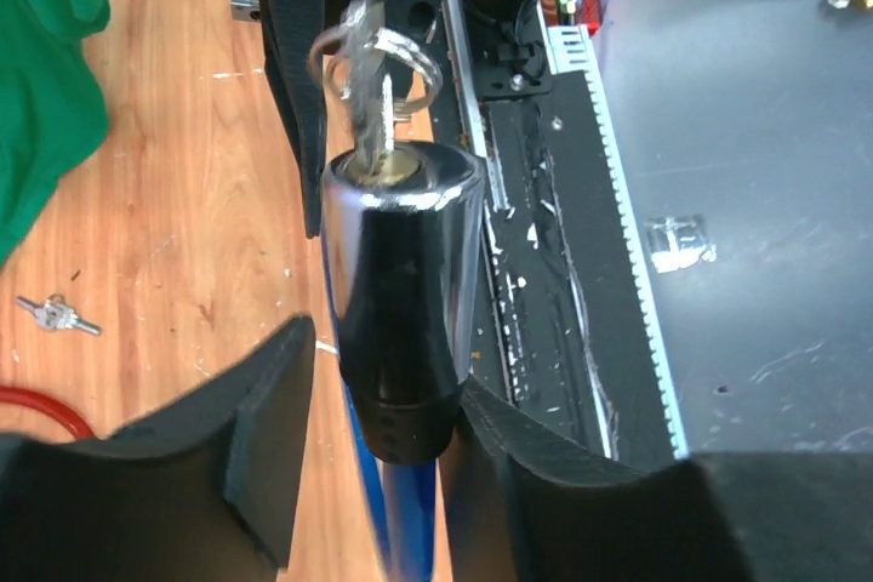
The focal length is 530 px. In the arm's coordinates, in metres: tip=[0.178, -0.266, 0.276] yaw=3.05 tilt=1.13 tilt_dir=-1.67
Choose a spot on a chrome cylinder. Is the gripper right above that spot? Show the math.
Chrome cylinder: pixel (403, 224)
Where the gripper would land: (365, 361)
Error right in the image: about 0.006 m
Error up in the image: about 0.013 m
Image right, in the arm's axes = (cos(yaw), sin(yaw)) = (cos(3.05), sin(3.05)) = (-0.996, 0.091)
Image up, in the arm's axes = (-sin(yaw), cos(yaw)) = (-0.091, -0.996)
Move = error right * image right + error up * image up = 0.006 * (-0.996, 0.091) + 0.013 * (-0.091, -0.996) = (-0.007, -0.012) m
New position = tip + move = (0.178, -0.266) + (-0.007, -0.012) = (0.171, -0.278) m
Distance to move = sqrt((-0.007)^2 + (-0.012)^2) = 0.014 m
Lined up (within 0.02 m)? 0.014 < 0.02, so yes
